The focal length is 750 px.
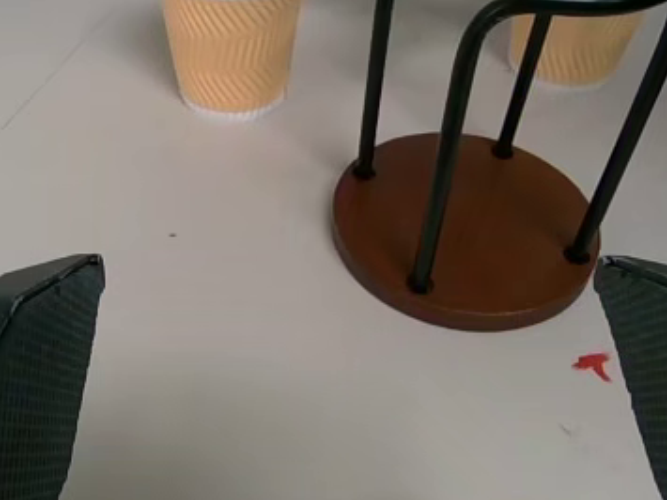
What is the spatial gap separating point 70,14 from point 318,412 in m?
0.290

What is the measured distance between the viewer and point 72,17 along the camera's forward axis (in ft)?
1.332

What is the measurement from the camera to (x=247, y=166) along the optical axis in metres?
0.326

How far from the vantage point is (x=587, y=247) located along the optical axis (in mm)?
279

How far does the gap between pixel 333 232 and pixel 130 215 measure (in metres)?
0.083

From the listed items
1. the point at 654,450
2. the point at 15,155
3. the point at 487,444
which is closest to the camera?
the point at 654,450

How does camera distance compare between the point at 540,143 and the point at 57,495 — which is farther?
the point at 540,143

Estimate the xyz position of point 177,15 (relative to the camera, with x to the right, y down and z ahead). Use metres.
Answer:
(-0.066, -0.100, 0.310)

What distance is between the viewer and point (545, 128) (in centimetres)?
35.8

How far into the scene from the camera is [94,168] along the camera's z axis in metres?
0.319

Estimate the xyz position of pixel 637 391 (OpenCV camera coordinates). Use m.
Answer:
(0.039, 0.018, 0.099)

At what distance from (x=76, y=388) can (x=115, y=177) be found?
239 millimetres

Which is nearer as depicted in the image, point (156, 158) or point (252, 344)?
point (252, 344)

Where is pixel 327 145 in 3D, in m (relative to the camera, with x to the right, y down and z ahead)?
(-0.003, -0.048, 0.338)

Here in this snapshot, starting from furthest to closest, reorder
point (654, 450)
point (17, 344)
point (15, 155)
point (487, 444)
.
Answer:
point (15, 155)
point (487, 444)
point (654, 450)
point (17, 344)

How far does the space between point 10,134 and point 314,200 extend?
14.7 cm

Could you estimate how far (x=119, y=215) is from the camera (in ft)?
0.985

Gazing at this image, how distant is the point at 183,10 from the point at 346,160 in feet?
0.313

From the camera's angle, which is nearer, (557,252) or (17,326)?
(17,326)

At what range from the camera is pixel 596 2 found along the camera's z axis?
189 millimetres

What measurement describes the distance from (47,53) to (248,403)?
24.2 cm

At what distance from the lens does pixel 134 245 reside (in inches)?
11.36

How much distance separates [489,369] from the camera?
0.844ft
